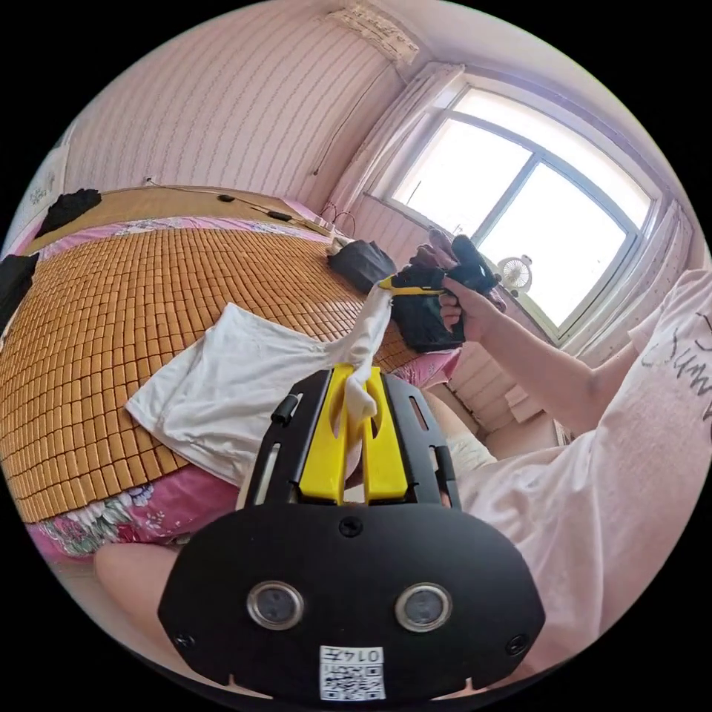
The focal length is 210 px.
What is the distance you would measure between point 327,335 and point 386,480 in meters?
0.515

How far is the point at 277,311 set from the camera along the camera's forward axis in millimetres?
522

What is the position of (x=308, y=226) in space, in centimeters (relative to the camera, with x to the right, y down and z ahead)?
(-33.4, -92.6, 121.4)

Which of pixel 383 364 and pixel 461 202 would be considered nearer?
pixel 383 364

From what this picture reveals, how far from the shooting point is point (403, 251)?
70.06 inches

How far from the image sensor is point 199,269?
0.475 metres

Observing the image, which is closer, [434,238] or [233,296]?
[233,296]

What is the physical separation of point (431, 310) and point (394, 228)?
152.8 cm

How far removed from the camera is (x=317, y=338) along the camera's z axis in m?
0.529

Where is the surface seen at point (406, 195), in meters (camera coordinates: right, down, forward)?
(0.500, -1.754, 1.730)

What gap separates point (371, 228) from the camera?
1.882 metres

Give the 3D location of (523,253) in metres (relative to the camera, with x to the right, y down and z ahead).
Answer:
(1.388, -0.922, 1.269)

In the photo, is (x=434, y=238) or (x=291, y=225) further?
(x=291, y=225)

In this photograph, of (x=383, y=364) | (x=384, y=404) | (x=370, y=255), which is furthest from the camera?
(x=370, y=255)

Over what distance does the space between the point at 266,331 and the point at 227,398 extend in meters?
0.196

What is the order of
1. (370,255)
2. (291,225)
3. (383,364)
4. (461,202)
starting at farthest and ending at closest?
(461,202)
(291,225)
(370,255)
(383,364)

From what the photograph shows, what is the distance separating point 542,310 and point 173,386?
2073 millimetres

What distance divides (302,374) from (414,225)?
187.1 centimetres

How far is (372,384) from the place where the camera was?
0.344 feet

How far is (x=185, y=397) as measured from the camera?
26.9cm

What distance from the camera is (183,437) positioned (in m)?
0.232

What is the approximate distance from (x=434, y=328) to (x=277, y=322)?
1.735 ft

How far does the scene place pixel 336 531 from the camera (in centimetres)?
4.5
